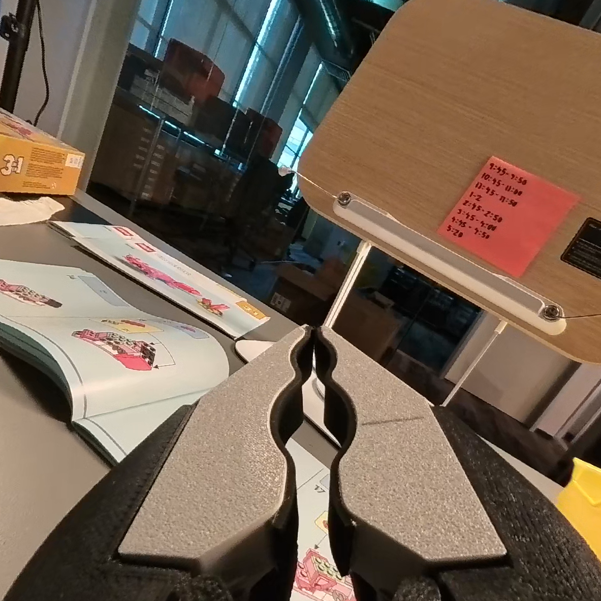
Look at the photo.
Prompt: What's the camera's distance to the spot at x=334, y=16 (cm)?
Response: around 530.3 cm

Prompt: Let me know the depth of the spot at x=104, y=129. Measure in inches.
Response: around 142.1 in

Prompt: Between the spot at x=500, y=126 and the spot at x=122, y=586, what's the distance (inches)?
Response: around 16.2 in

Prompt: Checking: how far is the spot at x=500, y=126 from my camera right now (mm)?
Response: around 367 mm

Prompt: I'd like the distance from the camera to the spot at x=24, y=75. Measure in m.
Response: around 3.144 m

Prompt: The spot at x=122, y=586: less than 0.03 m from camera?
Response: no

